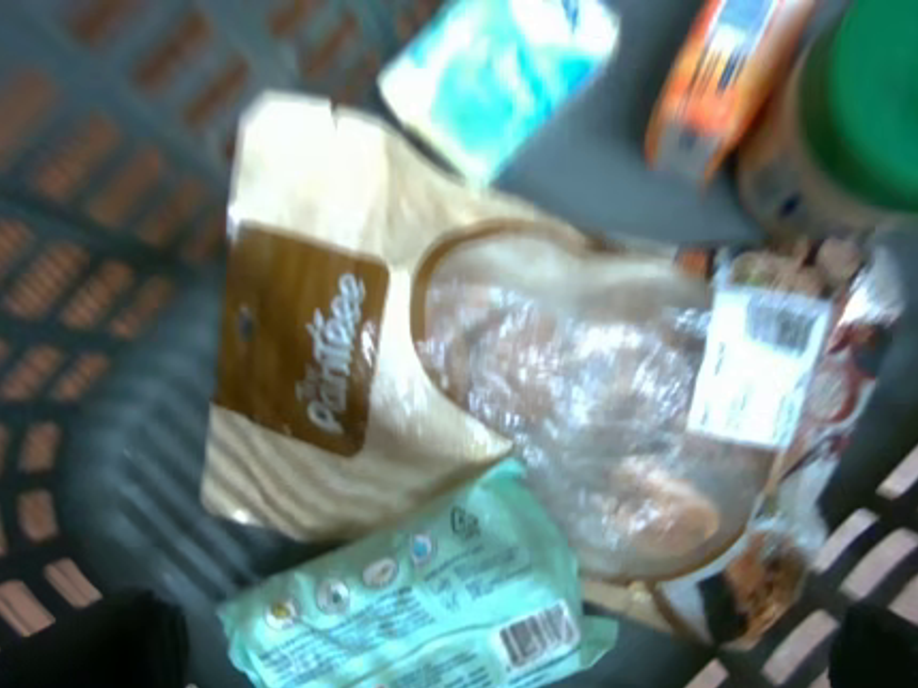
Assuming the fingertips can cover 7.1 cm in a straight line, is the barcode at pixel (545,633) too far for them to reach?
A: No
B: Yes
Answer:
B
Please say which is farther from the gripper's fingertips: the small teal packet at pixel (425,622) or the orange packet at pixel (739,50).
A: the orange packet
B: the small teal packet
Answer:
A
